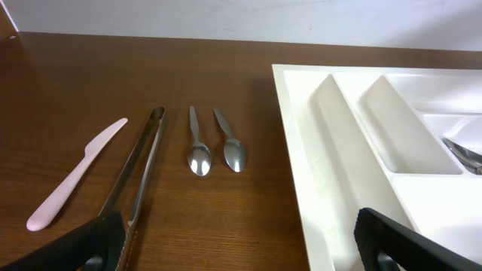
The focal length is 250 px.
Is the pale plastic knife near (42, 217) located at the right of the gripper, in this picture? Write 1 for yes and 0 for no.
0
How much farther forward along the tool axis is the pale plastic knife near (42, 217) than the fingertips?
Approximately 11 cm.
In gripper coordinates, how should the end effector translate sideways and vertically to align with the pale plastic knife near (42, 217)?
Left by 19 cm and down by 10 cm.
